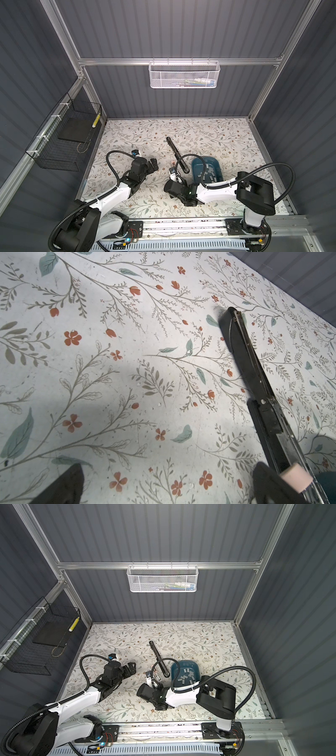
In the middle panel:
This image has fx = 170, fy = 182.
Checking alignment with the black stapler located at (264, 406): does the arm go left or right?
right
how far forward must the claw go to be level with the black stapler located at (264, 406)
0.130 meters
